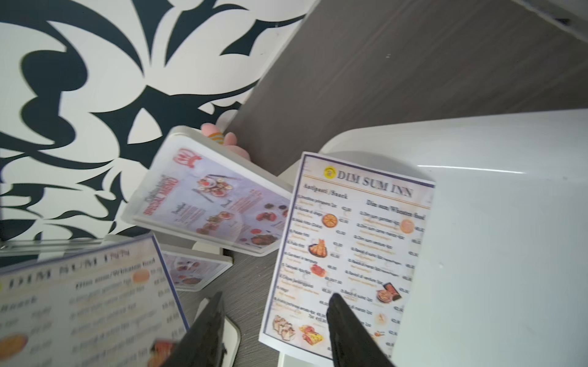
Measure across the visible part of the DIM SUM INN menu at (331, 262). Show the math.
Actual size ≈ 14.1 cm
Edge pixels: (279, 250), (412, 282)
Apparent size = √((412 - 279)² + (282 - 250)²) = 137 px
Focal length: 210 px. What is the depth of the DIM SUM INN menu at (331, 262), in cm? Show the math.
Distance from the camera = focal length · actual size / apparent size = 210 · 14.1 / 137 = 21.6 cm
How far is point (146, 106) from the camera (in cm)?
45.4
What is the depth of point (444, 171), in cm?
20.5
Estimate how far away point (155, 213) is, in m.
0.238
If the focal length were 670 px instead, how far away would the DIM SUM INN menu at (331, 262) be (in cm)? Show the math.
Distance from the camera = focal length · actual size / apparent size = 670 · 14.1 / 137 = 69.0 cm
